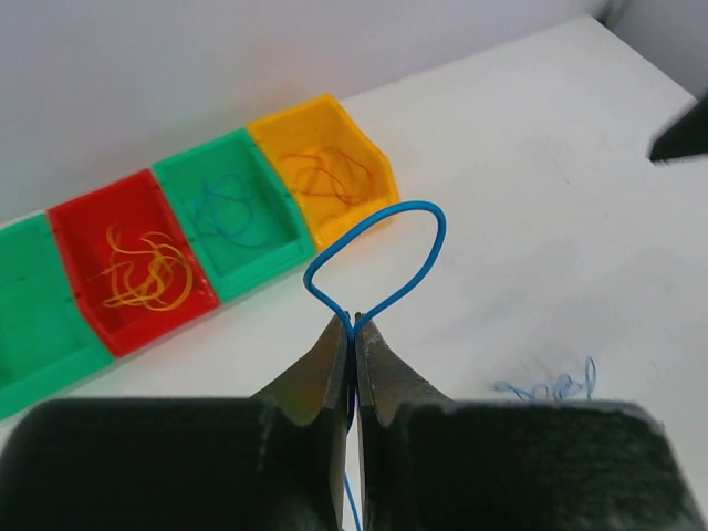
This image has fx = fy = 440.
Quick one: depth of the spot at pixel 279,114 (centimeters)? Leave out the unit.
54
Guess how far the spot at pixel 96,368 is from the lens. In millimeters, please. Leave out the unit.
443
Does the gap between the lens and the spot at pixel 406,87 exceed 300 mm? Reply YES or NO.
YES
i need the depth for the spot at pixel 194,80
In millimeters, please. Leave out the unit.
532
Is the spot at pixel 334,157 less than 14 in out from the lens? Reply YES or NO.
NO
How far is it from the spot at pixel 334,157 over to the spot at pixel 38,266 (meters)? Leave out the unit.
0.38
